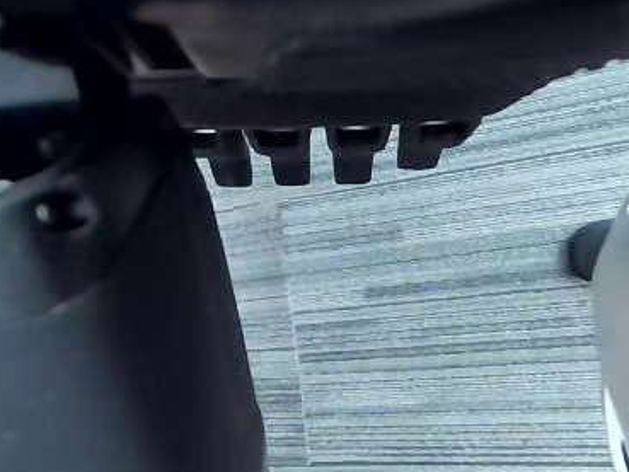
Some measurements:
- range to the grey carpet at pixel <459, 343>: 21.8 inches.
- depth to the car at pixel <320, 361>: Not found.
